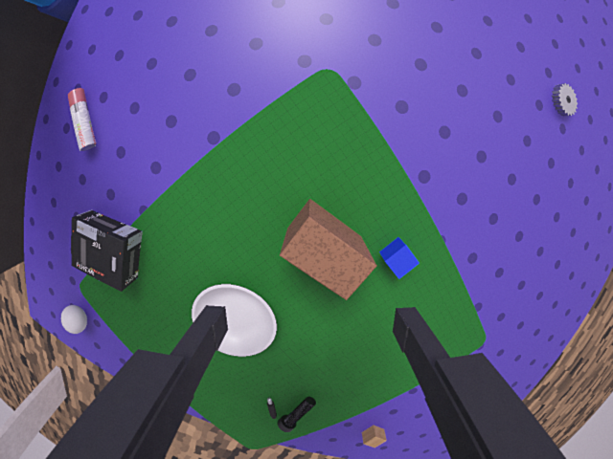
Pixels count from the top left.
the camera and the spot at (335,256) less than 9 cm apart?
Nope

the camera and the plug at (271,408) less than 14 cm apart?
Nope

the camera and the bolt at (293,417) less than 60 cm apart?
Yep

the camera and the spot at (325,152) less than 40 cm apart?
Yep

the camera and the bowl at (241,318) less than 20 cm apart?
Nope

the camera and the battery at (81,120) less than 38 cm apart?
Yep

